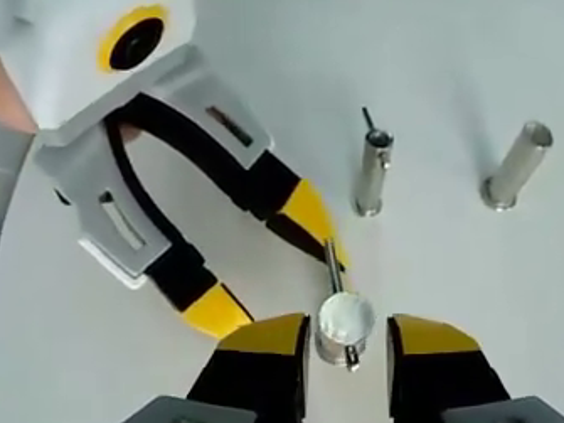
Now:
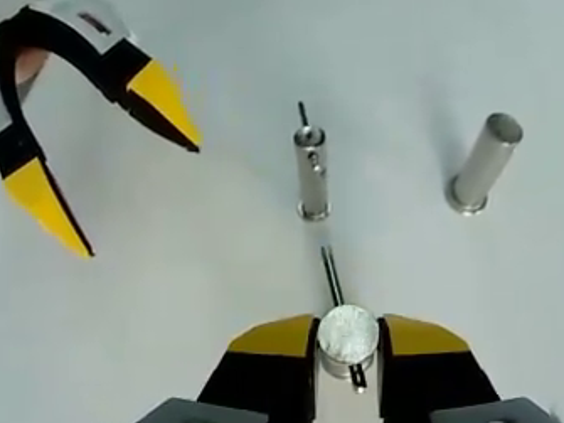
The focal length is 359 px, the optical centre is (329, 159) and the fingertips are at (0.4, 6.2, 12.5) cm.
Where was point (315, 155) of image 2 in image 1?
[385, 155]
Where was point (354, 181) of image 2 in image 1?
[399, 180]
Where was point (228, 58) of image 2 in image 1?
[266, 63]
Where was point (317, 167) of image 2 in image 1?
[386, 166]
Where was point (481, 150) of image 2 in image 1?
[517, 153]
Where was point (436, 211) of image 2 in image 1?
[473, 207]
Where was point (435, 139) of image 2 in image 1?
[467, 140]
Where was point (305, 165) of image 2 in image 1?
[371, 163]
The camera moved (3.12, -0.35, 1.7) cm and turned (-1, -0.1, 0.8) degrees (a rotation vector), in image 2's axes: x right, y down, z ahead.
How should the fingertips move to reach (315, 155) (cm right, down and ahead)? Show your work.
Match in image 1: (385, 155)
Lens distortion: small
Corrected for the turn = (385, 155) rotated by (1, 0.1, -0.8) degrees = (386, 148)
Parallax in x = 386 - 315 = 71 px
Pixels from centre = 386 - 329 = 57 px
Depth = (focal length × move right - pixels from centre × move ahead) / parallax = (359 × 3.12 - 57 × 1.7) / 71 = (1120.08 - 96.9) / 71 = 1023.18 / 71 = 14.4 cm
Right of the camera = (x - centre x) × depth / focal length = (315 - 329) × 14.4 / 359 = -0.6 cm
Down from the camera = (y - centre y) × depth / focal length = (155 - 159) × 14.4 / 359 = -0.2 cm
Offset = (right, down, depth) - fingertips = (-0.6, -0.2, 14.4) - (0.4, 6.2, 12.5) = (-1.0, -6.4, 1.9) cm
If I closed now, would that point be between the fingertips? no
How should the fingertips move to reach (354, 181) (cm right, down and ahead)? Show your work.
Match in image 1: (399, 180)
Lens distortion: small
Corrected for the turn = (399, 180) rotated by (1, 0.1, -0.8) degrees = (400, 173)
Parallax in x = 400 - 354 = 46 px
Pixels from centre = 400 - 329 = 71 px
Depth = (focal length × move right - pixels from centre × move ahead) / parallax = (359 × 3.12 - 71 × 1.7) / 46 = (1120.08 - 120.7) / 46 = 999.38 / 46 = 21.7 cm
Right of the camera = (x - centre x) × depth / focal length = (354 - 329) × 21.7 / 359 = 1.5 cm
Down from the camera = (y - centre y) × depth / focal length = (181 - 159) × 21.7 / 359 = 1.3 cm
Offset = (right, down, depth) - fingertips = (1.5, 1.3, 21.7) - (0.4, 6.2, 12.5) = (1.1, -4.9, 9.2) cm
If I closed now, would that point be between the fingertips? no
